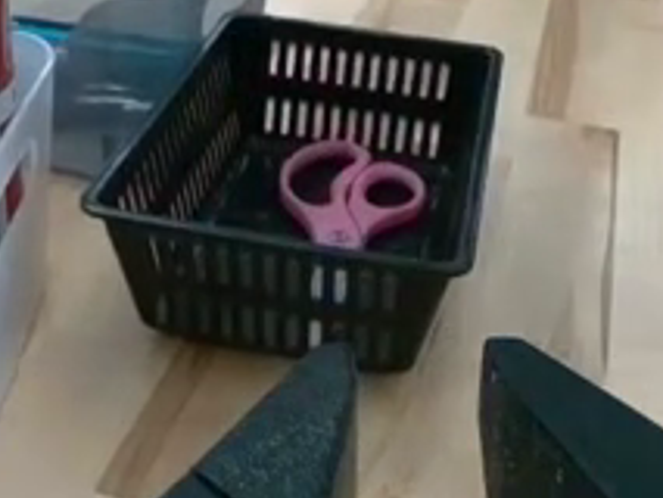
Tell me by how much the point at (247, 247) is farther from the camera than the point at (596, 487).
211mm
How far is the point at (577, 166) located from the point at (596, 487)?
375mm
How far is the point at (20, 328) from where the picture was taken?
308mm
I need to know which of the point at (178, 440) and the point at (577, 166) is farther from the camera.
the point at (577, 166)
